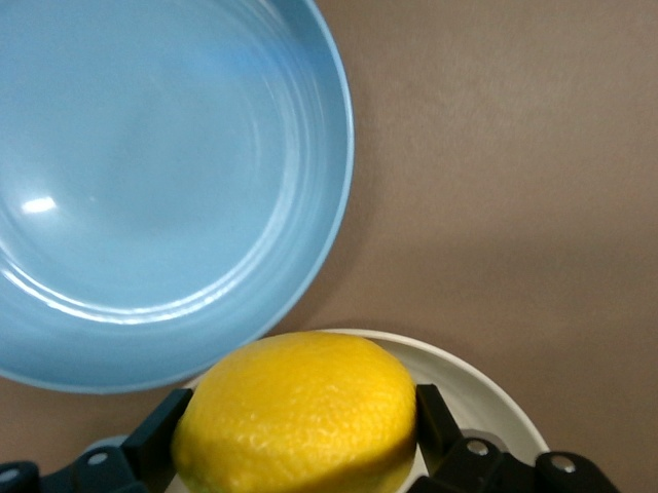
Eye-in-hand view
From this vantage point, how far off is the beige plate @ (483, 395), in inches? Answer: I'd estimate 7 inches.
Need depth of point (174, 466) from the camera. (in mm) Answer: 123 millimeters, roughly.
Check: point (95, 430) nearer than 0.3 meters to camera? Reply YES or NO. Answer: YES
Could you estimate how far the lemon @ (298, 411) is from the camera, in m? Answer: Approximately 0.11 meters.
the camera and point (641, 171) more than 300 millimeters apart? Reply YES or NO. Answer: NO
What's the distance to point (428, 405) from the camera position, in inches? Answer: It's about 5 inches away.
